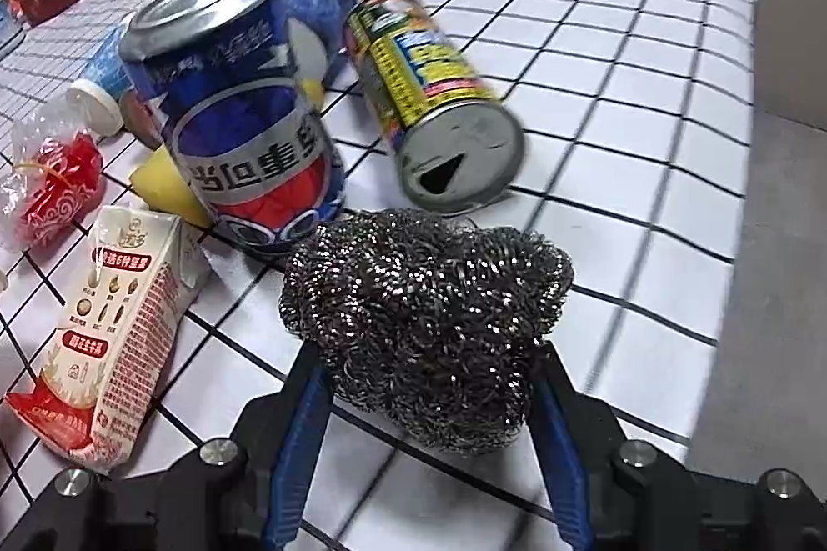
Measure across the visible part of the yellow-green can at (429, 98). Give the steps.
Real size ≈ 4.5 cm
Edge pixels: (377, 119), (482, 79)
Apparent size = √((482 − 377)² + (119 − 79)²) = 112 px
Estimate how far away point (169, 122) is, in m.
0.156
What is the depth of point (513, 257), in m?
0.103
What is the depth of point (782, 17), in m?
1.171
